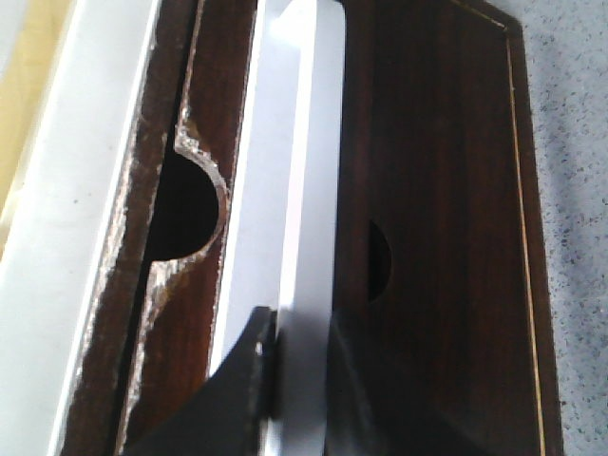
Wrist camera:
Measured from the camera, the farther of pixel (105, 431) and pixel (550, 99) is pixel (550, 99).
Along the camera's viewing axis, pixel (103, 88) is 17.6 cm out.
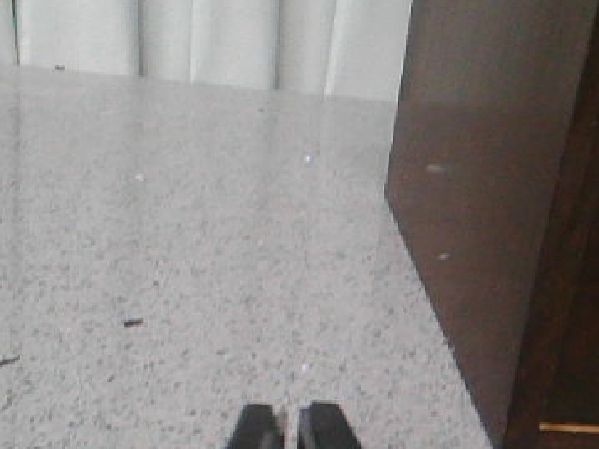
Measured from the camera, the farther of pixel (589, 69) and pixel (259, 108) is pixel (259, 108).
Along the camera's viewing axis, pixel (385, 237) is 45.0 cm out.
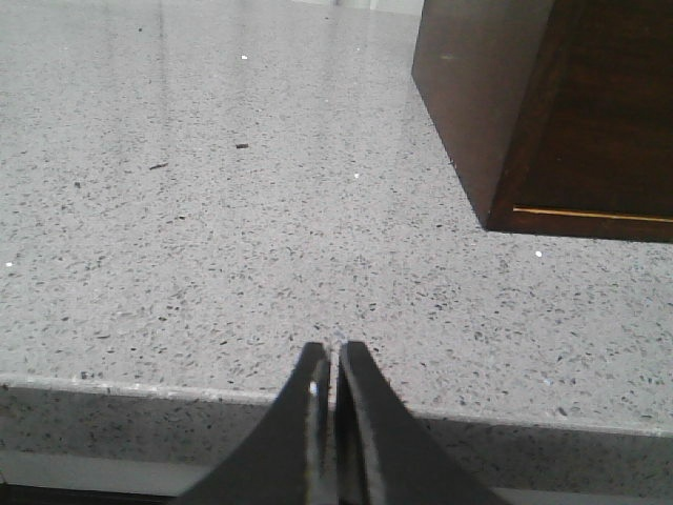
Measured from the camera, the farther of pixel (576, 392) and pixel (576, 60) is pixel (576, 60).
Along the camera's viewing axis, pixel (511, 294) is 22.4 cm out.
